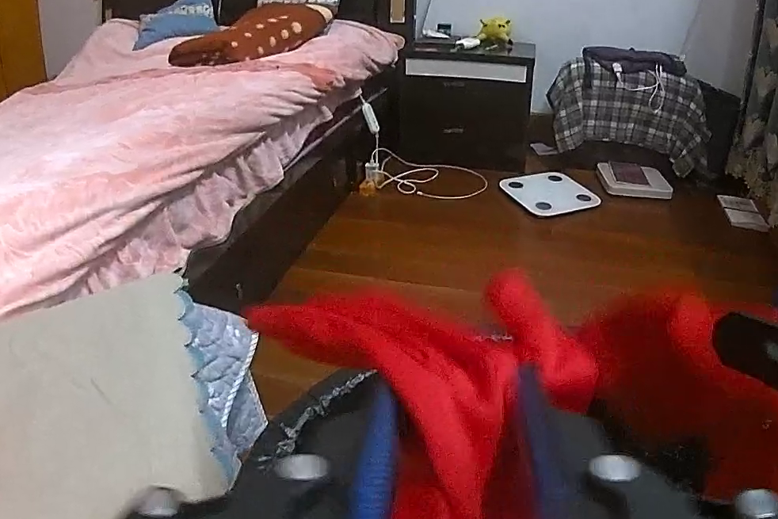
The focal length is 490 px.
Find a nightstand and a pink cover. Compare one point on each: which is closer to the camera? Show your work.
Nightstand: at (465, 103), depth ≈ 176.5 cm
Pink cover: at (91, 181), depth ≈ 64.1 cm
Depths: 64.1 < 176.5
Answer: pink cover
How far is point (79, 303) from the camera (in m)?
0.37
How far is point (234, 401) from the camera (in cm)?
51.1
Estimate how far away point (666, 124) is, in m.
1.78
